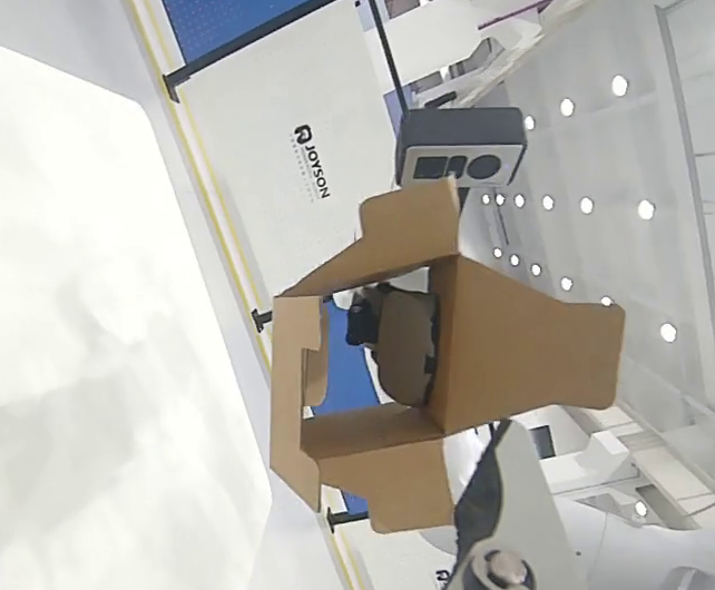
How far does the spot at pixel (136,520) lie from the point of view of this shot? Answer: 0.39 m
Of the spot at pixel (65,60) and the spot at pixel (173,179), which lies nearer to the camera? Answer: the spot at pixel (65,60)
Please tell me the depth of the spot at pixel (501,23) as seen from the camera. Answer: 6.18 m
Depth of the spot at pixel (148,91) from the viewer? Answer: 2.73 m
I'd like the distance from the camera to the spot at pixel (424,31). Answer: 5.60 m
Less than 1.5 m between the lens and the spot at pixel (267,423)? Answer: no
